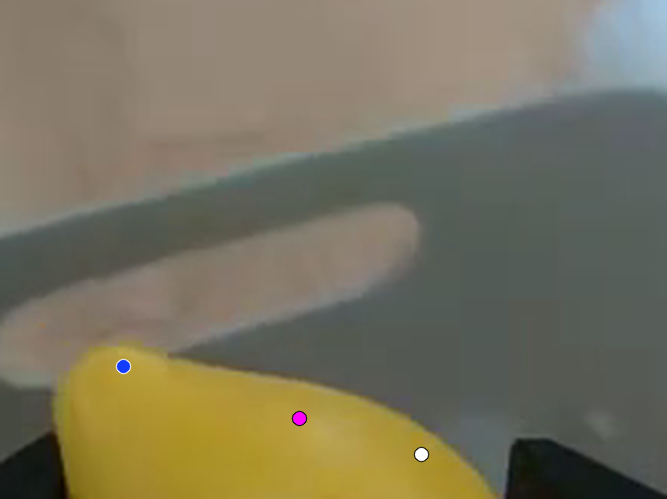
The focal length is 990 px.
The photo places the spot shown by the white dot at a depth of 3in.
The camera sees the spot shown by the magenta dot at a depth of 3in.
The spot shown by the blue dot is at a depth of 4in.
